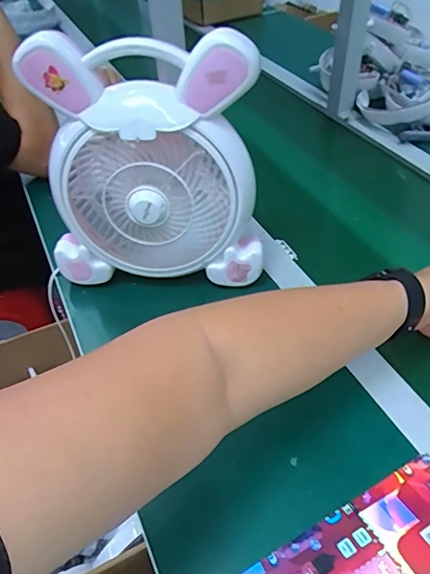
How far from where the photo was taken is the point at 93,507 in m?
0.225

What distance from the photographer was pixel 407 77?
2.729 feet

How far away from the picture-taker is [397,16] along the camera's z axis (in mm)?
836

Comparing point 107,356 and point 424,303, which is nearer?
point 107,356

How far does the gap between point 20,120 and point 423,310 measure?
1.961ft

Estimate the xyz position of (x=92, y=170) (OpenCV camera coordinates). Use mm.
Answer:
(-126, -120, 472)

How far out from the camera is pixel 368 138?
839 mm

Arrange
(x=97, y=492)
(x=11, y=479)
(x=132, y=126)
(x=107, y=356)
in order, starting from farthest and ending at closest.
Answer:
(x=132, y=126), (x=107, y=356), (x=97, y=492), (x=11, y=479)

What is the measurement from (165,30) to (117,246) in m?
0.325

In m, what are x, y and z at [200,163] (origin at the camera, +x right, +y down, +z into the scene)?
(-0.015, -0.126, 0.467)

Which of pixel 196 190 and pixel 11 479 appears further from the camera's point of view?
pixel 196 190

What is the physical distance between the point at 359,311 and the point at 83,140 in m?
0.311

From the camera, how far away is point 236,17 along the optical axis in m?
1.244

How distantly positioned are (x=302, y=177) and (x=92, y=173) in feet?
1.797

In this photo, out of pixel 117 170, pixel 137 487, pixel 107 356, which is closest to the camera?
pixel 137 487

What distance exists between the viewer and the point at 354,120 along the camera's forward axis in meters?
0.850

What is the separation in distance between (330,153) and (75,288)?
0.589 m

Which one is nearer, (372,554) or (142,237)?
(372,554)

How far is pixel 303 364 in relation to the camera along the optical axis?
336mm

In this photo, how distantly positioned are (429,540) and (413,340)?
20.7cm

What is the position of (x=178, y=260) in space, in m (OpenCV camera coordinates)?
(-0.044, -0.032, 0.553)

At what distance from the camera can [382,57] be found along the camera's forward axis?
858 millimetres

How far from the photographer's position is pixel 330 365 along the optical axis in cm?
36.3
